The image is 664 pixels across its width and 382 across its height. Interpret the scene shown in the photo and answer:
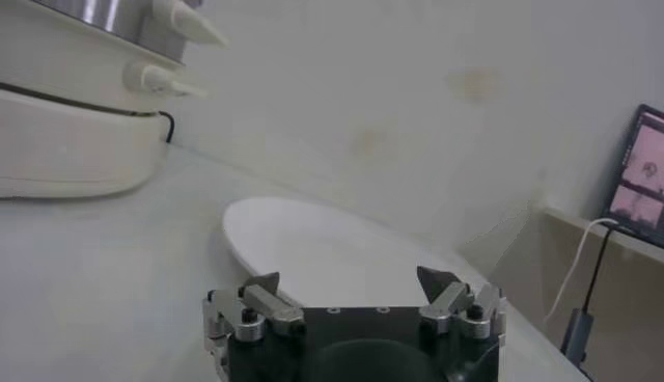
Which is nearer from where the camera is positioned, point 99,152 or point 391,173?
point 99,152

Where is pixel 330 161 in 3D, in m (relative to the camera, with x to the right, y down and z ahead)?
(-0.008, -0.071, 0.678)

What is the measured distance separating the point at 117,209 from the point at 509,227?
27.78 inches

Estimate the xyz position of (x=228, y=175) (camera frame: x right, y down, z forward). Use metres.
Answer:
(-0.184, -0.037, 0.595)

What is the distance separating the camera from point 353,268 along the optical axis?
400 millimetres

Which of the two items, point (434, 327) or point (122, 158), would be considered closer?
point (434, 327)

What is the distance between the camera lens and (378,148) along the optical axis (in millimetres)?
677

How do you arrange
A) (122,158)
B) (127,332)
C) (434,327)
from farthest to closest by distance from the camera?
(122,158), (127,332), (434,327)

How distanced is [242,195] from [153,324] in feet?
1.060

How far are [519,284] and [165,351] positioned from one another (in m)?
0.758

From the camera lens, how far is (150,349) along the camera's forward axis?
7.47 inches

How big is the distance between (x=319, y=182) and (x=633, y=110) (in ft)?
2.150

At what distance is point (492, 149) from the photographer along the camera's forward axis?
2.256 ft

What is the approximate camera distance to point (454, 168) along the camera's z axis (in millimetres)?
692

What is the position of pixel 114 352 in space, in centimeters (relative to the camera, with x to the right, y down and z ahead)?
(-11.7, 8.2, 17.9)

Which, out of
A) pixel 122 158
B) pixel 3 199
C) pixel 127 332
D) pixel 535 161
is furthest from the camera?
pixel 535 161

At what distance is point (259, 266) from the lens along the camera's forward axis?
28.2 cm

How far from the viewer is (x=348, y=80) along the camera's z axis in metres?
0.649

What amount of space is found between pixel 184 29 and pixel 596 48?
2.463 feet

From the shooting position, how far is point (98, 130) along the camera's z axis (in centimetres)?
29.2

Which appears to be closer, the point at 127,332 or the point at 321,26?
the point at 127,332

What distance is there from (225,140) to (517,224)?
62.5cm

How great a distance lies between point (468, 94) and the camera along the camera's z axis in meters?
0.664
